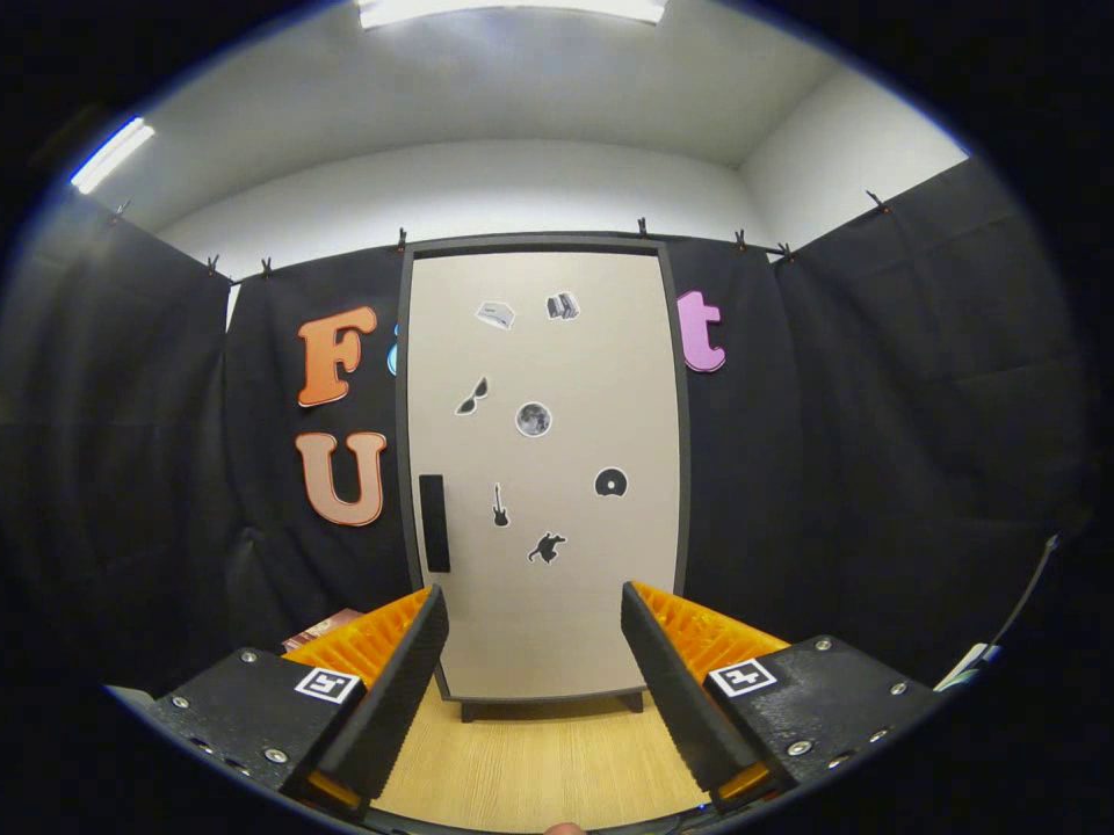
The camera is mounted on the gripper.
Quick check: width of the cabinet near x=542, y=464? Probably around 14.1 inches.
